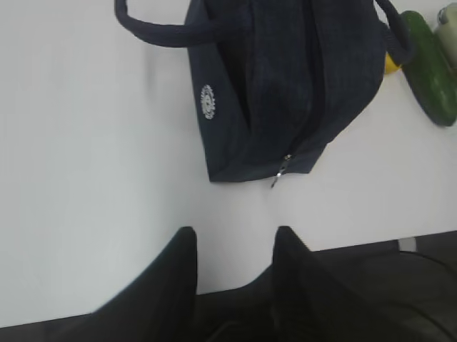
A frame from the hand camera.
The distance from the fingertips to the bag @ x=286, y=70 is sixteen centimetres.
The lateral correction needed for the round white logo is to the left.
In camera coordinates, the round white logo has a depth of thirty-six centimetres.
